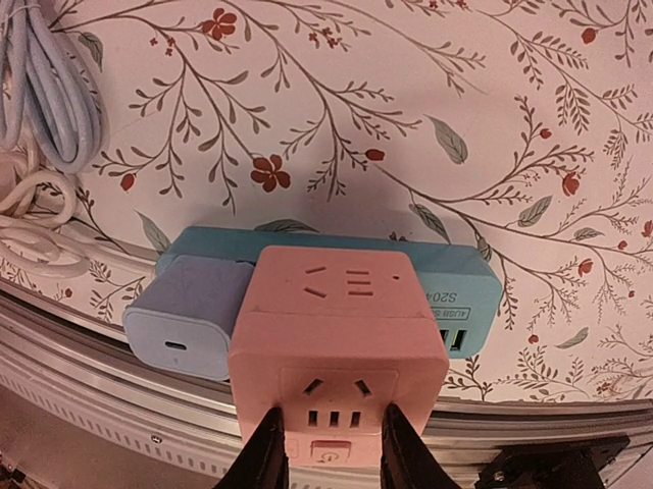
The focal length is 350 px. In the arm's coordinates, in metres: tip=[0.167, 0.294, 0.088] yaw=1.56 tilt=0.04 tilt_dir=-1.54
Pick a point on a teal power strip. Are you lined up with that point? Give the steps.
Teal power strip: pixel (461, 285)
Where the gripper would land: (332, 421)
Error right in the image ≈ 0.054 m
Error up in the image ≈ 0.009 m
Image right, in the arm's axes = (cos(yaw), sin(yaw)) = (cos(1.56), sin(1.56)) = (0.011, 1.000)
Image up, in the arm's axes = (-sin(yaw), cos(yaw)) = (-1.000, 0.011)
Move = error right * image right + error up * image up = 0.054 * (0.011, 1.000) + 0.009 * (-1.000, 0.011) = (-0.008, 0.054) m
Goal = tip + move = (0.167, 0.294) + (-0.008, 0.054) = (0.159, 0.348) m
Length of the move = sqrt((-0.008)^2 + 0.054^2) = 0.055 m
Lined up (within 0.02 m)? 0.055 >= 0.02, so no
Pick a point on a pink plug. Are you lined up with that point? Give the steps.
Pink plug: pixel (337, 340)
Where the gripper would land: (332, 421)
Error right in the image ≈ 0.002 m
Error up in the image ≈ 0.027 m
Image right, in the arm's axes = (cos(yaw), sin(yaw)) = (cos(1.56), sin(1.56)) = (0.011, 1.000)
Image up, in the arm's axes = (-sin(yaw), cos(yaw)) = (-1.000, 0.011)
Move = error right * image right + error up * image up = 0.002 * (0.011, 1.000) + 0.027 * (-1.000, 0.011) = (-0.027, 0.002) m
Goal = tip + move = (0.167, 0.294) + (-0.027, 0.002) = (0.140, 0.296) m
Length of the move = sqrt((-0.027)^2 + 0.002^2) = 0.027 m
Lined up (within 0.02 m)? 0.027 >= 0.02, so no
